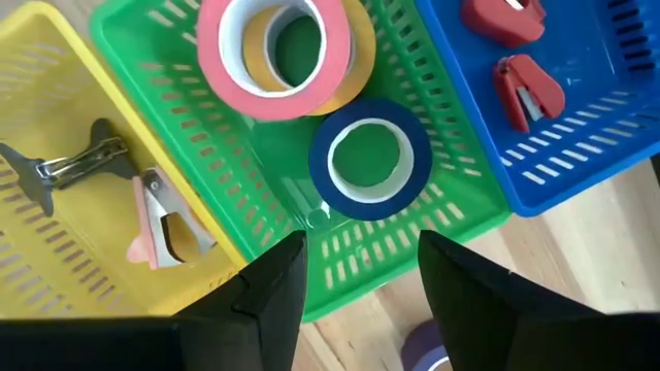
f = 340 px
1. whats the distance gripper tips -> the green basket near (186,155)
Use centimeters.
The fingertips are 8.3 centimeters from the green basket near (186,155).
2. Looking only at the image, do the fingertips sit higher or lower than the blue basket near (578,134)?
The fingertips are lower in the image.
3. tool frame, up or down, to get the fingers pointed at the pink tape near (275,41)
In the gripper frame, pointing straight at the pink tape near (275,41) requires the gripper to move up.
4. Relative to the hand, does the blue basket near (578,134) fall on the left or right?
Going by the photo, right.
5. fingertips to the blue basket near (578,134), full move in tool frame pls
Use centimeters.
In the tool frame, the offset from the fingertips to the blue basket near (578,134) is 10.9 centimeters to the right, 2.2 centimeters up and 6.6 centimeters forward.
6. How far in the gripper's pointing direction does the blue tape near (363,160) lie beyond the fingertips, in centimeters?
8.7 centimeters along the approach axis.
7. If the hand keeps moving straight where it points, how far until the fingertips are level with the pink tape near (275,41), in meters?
Close to 0.083 meters.
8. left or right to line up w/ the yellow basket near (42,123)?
Left, no doubt.
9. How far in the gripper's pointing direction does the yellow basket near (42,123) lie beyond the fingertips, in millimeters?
Approximately 86 millimeters.
